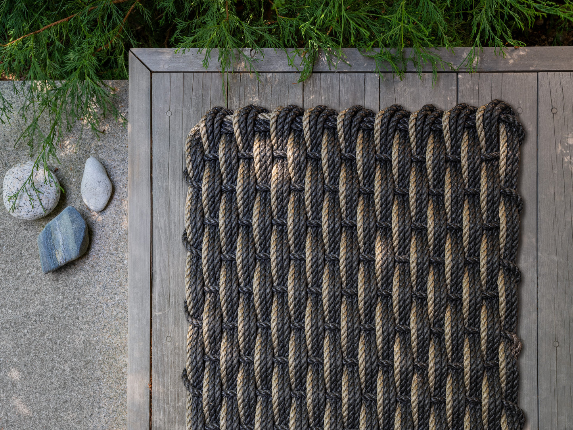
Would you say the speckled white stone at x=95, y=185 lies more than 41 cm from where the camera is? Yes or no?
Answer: Yes
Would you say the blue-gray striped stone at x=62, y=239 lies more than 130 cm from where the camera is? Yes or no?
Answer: No
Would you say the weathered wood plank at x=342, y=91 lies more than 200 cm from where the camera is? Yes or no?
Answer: No
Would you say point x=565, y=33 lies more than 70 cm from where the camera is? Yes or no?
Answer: Yes
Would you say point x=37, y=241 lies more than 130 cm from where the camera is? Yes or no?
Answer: No
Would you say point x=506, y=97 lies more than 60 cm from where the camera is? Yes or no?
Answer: Yes
